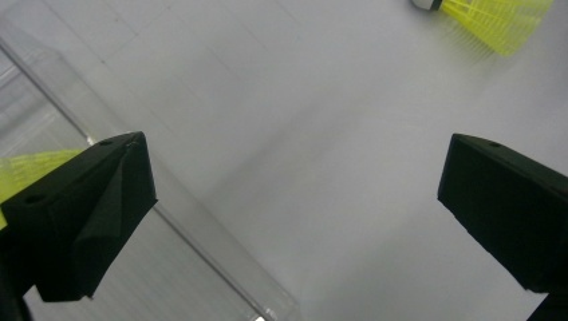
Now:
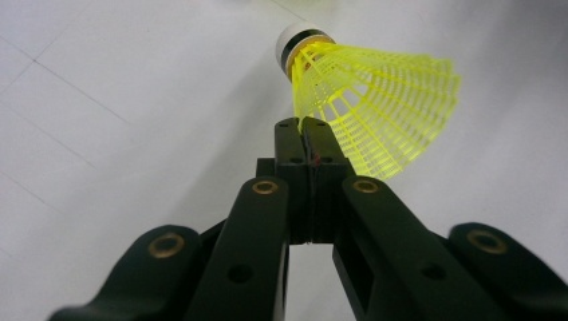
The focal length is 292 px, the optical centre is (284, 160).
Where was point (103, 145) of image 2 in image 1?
[276, 34]
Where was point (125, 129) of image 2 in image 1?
[294, 25]
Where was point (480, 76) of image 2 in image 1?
out of view
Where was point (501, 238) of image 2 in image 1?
on the gripper
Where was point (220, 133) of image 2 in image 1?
[365, 45]
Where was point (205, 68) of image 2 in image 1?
out of view
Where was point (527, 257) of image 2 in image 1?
on the gripper
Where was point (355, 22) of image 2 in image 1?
out of view
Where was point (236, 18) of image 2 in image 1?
out of view
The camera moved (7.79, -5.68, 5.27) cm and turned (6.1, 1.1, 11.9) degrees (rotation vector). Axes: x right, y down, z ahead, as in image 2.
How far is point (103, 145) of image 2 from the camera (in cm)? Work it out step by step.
In image 1: (276, 34)
Lens distortion: small
With the camera's turn undone = (276, 34) rotated by (-6.1, -1.1, -11.9) degrees = (249, 74)
Parallax in x = 249 - 103 = 146 px
Pixels from centre = 249 - 284 = -35 px
Depth = (focal length × move right - pixels from centre × move ahead) / parallax = (292 × 7.79 - (-35) × 5.27) / 146 = (2274.68 - (-184.45)) / 146 = 2459.13 / 146 = 16.8 cm
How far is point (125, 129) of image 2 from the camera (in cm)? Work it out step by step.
In image 1: (294, 25)
Lens distortion: small
With the camera's turn undone = (294, 25) rotated by (-6.1, -1.1, -11.9) degrees = (264, 62)
Parallax in x = 264 - 125 = 139 px
Pixels from centre = 264 - 284 = -20 px
Depth = (focal length × move right - pixels from centre × move ahead) / parallax = (292 × 7.79 - (-20) × 5.27) / 139 = (2274.68 - (-105.4)) / 139 = 2380.08 / 139 = 17.1 cm
